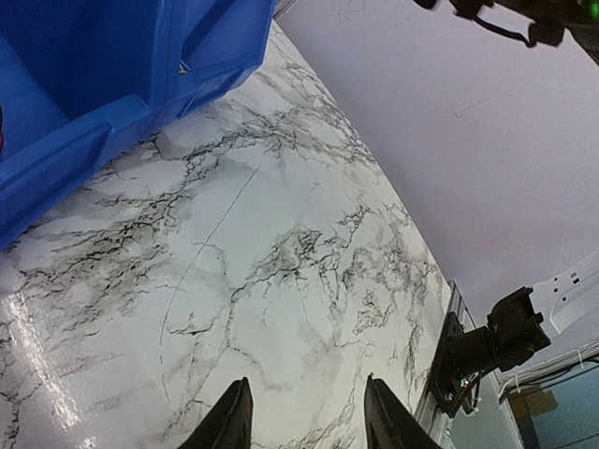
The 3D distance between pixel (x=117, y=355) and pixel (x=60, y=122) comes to 0.14 meters.
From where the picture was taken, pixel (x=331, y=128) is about 0.47 meters away.
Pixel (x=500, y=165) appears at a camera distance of 0.50 meters.
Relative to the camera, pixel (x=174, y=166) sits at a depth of 0.21 meters.
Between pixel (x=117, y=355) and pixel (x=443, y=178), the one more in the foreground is pixel (x=117, y=355).
